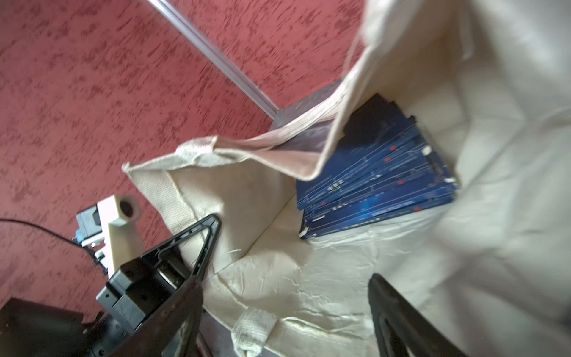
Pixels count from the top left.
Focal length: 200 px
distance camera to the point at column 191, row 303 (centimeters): 8.7
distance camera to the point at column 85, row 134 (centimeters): 52.4
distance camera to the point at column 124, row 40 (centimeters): 59.0
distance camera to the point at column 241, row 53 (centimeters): 70.2
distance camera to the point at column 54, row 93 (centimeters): 49.6
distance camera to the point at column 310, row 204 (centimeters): 33.2
